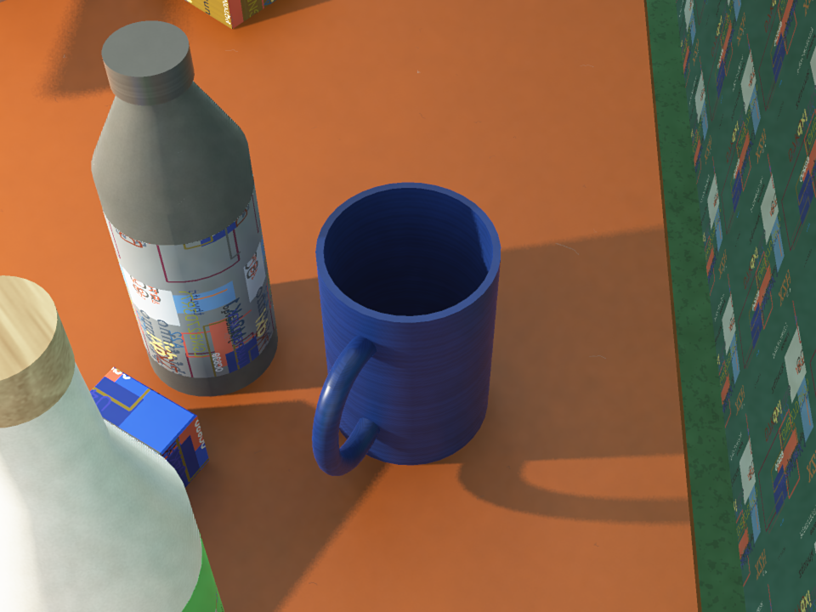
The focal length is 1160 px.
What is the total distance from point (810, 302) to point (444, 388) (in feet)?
2.44

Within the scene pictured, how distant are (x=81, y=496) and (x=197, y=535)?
59mm

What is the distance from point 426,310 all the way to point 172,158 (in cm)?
14.9

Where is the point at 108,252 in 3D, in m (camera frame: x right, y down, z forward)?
(-0.148, -0.026, 0.572)

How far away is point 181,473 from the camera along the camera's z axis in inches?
18.92

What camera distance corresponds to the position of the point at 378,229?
47.5 cm

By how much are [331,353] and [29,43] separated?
32.8cm

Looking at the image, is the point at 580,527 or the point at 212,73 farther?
the point at 212,73

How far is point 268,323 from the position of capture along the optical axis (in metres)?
0.51

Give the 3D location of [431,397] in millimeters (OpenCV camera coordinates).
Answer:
(9, 36, 458)

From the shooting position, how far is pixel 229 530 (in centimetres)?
47.8

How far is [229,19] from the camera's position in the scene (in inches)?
26.45

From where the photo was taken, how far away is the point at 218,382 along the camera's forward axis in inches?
20.14

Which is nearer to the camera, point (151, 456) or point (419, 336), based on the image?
point (151, 456)

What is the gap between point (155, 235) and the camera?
0.43 m

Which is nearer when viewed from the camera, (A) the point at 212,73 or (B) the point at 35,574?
(B) the point at 35,574

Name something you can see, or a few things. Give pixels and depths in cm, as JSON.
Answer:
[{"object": "bottle", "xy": [183, 217], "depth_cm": 42.7}]

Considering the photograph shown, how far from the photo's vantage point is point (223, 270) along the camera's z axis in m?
0.46
